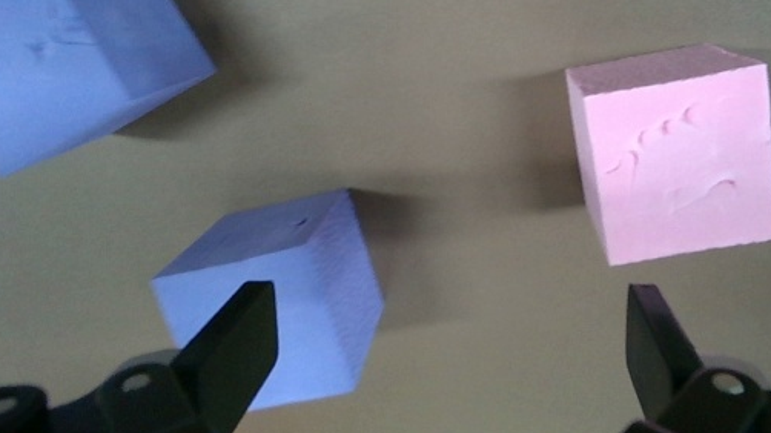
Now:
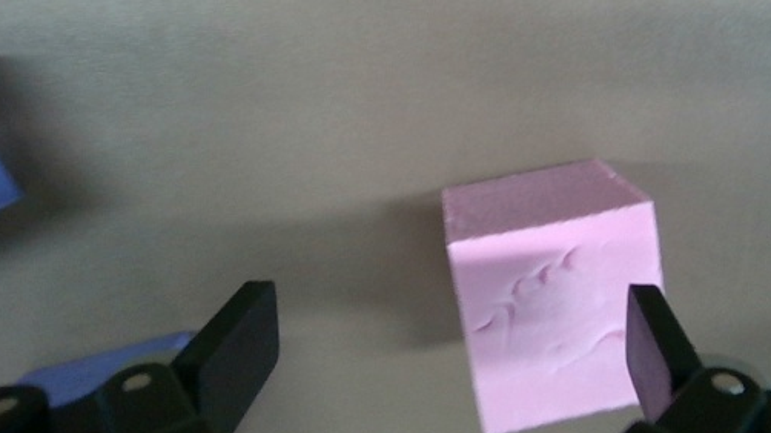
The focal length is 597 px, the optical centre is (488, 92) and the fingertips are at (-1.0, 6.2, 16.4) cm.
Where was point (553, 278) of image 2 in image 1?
[673, 130]
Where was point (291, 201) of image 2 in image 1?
[432, 77]
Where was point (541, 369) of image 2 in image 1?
[660, 209]
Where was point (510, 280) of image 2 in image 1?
[636, 130]
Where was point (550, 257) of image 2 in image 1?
[672, 111]
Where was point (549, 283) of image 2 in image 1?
[670, 134]
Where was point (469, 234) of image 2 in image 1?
[599, 91]
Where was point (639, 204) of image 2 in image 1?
[754, 66]
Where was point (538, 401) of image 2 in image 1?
[656, 237]
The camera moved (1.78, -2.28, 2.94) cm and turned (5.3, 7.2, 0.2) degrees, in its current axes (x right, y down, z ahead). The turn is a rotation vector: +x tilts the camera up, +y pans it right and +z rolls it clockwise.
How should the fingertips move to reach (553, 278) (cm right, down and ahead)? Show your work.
Match in image 1: (673, 130)
Lens distortion: small
Without the rotation = (673, 130) rotated by (-5.3, -7.2, -0.2) degrees = (595, 183)
Parallax in y = 183 − 278 = -95 px
Pixels from centre = 183 − 92 = 91 px
Depth = (focal length × move down − pixels from centre × move ahead) / parallax = (597 × (-2.28) − 91 × 2.94) / (-95) = (-1361.16 − 267.54) / (-95) = -1628.7 / (-95) = 17.1 cm
Right of the camera = (x − centre x) × depth / focal length = (553 − 488) × 17.1 / 597 = 1.9 cm
Down from the camera = (y − centre y) × depth / focal length = (278 − 92) × 17.1 / 597 = 5.3 cm
From the fingertips = (right, down, depth) − fingertips = (1.9, 5.3, 17.1) − (-1.0, 6.2, 16.4) = (2.9, -0.9, 0.7) cm
Would closing now pinch that exact spot? maybe
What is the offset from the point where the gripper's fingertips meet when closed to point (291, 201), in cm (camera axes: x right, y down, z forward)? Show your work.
Match in image 1: (432, 77)
Lens distortion: small
Without the rotation = (432, 77) rotated by (-5.3, -7.2, -0.2) degrees = (355, 133)
Parallax in y = 133 − 201 = -68 px
Pixels from centre = 133 − 92 = 41 px
Depth = (focal length × move down − pixels from centre × move ahead) / parallax = (597 × (-2.28) − 41 × 2.94) / (-68) = (-1361.16 − 120.54) / (-68) = -1481.7 / (-68) = 21.8 cm
Right of the camera = (x − centre x) × depth / focal length = (291 − 488) × 21.8 / 597 = -7.2 cm
Down from the camera = (y − centre y) × depth / focal length = (201 − 92) × 21.8 / 597 = 4.0 cm
From the fingertips = (right, down, depth) − fingertips = (-7.2, 4.0, 21.8) − (-1.0, 6.2, 16.4) = (-6.2, -2.2, 5.4) cm
Would closing now pinch that exact spot? no
